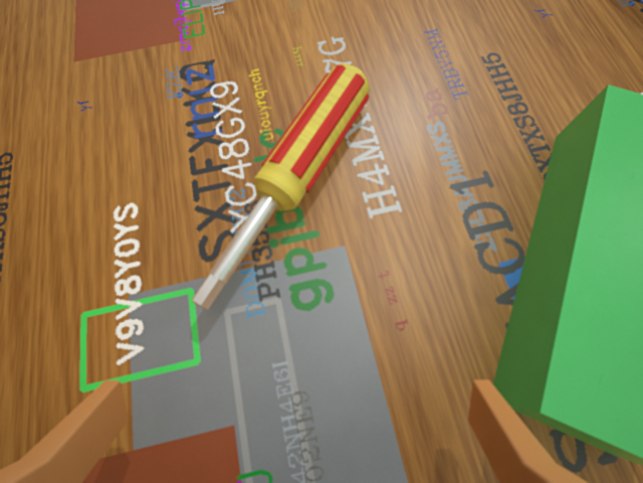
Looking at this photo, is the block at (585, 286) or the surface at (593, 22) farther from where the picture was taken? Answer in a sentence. Looking at the block at (585, 286) and the surface at (593, 22), the one further back is the surface at (593, 22).
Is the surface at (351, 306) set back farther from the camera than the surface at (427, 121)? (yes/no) No.
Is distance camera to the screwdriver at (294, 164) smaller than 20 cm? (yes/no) Yes.
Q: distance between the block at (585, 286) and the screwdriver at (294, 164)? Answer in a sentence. The block at (585, 286) and the screwdriver at (294, 164) sit about 9.0 cm from each other.
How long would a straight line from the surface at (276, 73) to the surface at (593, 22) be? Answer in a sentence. The direct distance between the surface at (276, 73) and the surface at (593, 22) works out to 14.6 cm.
